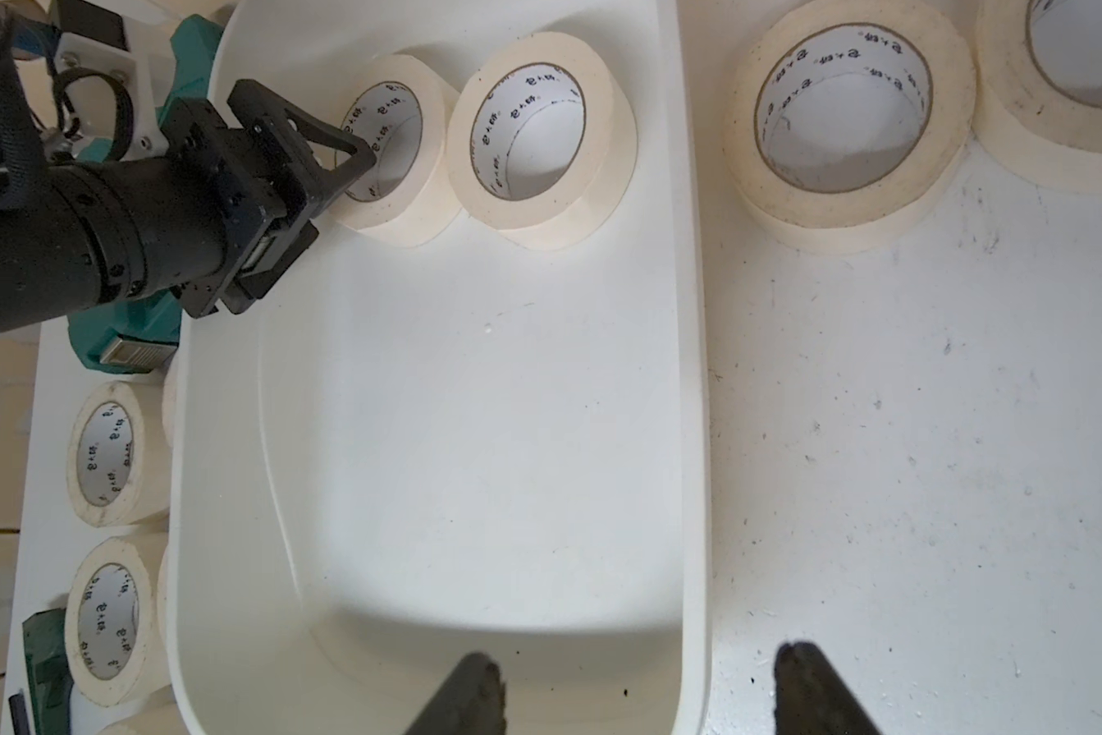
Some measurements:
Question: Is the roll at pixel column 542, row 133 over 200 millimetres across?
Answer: no

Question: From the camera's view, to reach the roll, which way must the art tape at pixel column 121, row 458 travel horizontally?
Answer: right

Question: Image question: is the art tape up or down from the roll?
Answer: down

